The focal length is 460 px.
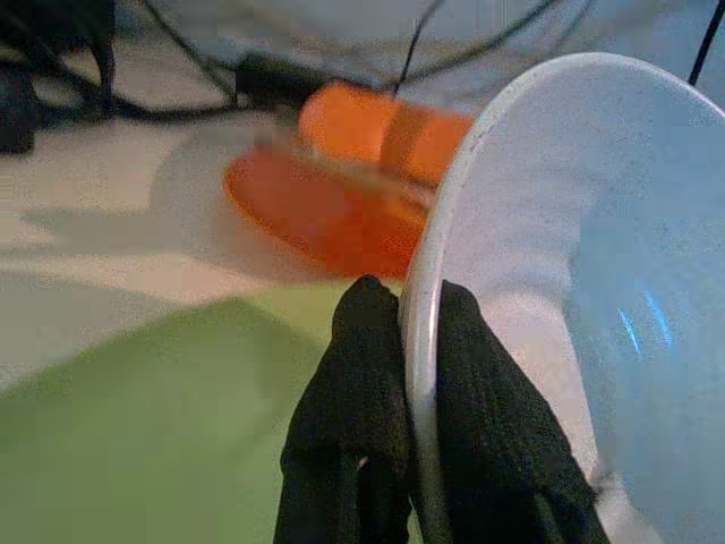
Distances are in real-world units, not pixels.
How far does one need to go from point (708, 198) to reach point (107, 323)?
22.7 centimetres

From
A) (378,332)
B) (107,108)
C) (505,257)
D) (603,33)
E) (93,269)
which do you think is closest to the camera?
(378,332)

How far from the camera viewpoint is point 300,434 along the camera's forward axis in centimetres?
6.0

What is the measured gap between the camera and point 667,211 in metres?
0.144

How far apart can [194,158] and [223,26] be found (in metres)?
0.219

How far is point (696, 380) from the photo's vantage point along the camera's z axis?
0.149m

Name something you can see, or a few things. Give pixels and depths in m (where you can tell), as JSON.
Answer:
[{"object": "orange plate", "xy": [306, 214]}, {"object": "white bowl", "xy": [589, 283], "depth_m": 0.154}]

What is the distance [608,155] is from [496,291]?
5.1cm

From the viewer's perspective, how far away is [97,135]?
12.59 inches

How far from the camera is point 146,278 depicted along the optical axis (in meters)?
0.225

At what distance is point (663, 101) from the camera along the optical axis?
0.382 ft

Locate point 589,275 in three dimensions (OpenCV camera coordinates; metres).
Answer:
(0.077, 0.000, 0.154)

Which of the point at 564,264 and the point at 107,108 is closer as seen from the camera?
the point at 564,264

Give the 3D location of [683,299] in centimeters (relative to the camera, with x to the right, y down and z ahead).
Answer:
(10.7, 0.8, 15.1)

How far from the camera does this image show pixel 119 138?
32.2cm

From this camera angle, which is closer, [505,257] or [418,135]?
[505,257]

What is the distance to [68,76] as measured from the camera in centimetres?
35.6

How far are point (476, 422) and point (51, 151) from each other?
33.0cm
